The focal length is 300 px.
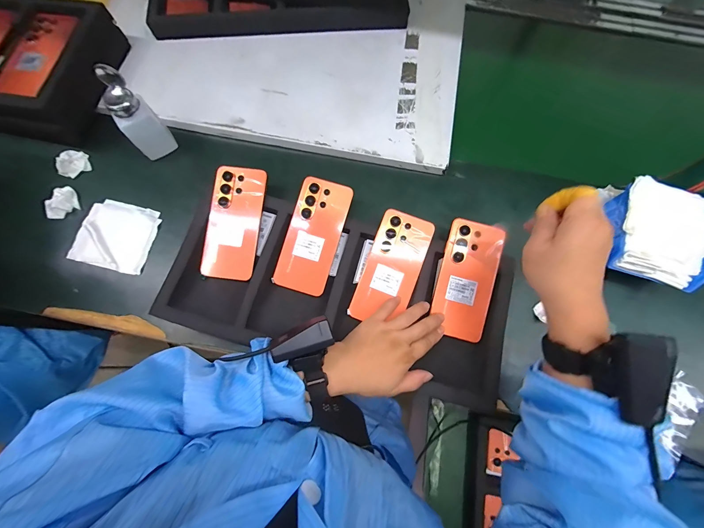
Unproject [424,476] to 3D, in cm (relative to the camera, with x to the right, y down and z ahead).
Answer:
(14.3, 41.9, 58.4)

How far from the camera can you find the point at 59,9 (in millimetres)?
436

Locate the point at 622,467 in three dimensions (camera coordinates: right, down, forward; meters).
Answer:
(0.208, 0.156, 0.228)

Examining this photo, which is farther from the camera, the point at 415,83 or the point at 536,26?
the point at 536,26

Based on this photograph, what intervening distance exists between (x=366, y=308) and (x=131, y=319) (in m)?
0.332

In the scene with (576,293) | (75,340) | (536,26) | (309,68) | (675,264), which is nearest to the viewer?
(576,293)

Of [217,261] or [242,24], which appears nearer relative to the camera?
[217,261]

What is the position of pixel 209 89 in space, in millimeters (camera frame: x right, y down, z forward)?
(-234, -289, 489)

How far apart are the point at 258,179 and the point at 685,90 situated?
0.863 metres

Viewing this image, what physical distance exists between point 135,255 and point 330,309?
298 mm

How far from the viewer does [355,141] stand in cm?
49.4

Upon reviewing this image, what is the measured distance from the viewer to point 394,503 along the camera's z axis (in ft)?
0.875

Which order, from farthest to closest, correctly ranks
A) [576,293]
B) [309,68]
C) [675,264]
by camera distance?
[309,68] > [675,264] > [576,293]

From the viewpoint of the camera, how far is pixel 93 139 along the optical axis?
18.44 inches

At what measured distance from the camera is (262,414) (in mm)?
287

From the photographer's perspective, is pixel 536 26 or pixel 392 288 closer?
pixel 392 288

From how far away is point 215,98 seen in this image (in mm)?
488

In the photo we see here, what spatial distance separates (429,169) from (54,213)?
1.876ft

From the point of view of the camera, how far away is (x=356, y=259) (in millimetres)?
449

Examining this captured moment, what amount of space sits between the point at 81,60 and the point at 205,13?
0.224 meters

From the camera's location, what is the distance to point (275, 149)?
1.620ft

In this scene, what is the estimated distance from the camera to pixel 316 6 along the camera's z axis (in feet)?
1.703

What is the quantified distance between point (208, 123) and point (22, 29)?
0.253 m
